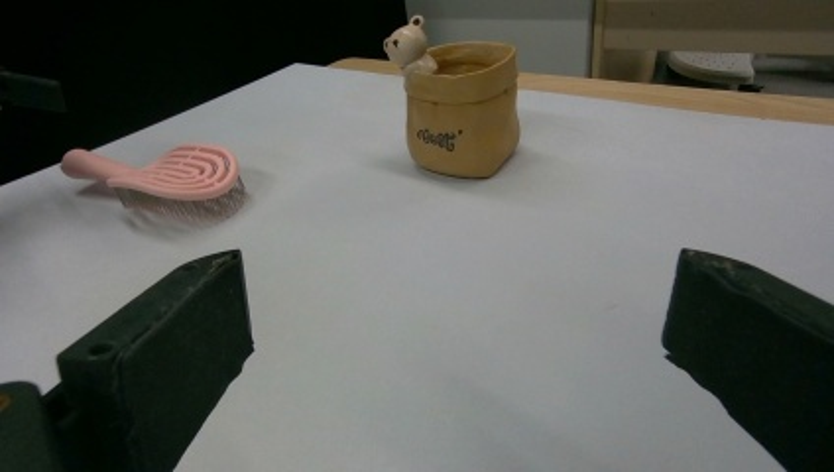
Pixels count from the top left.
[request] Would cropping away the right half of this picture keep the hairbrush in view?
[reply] yes
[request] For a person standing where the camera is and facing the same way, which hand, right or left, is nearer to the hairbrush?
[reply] left
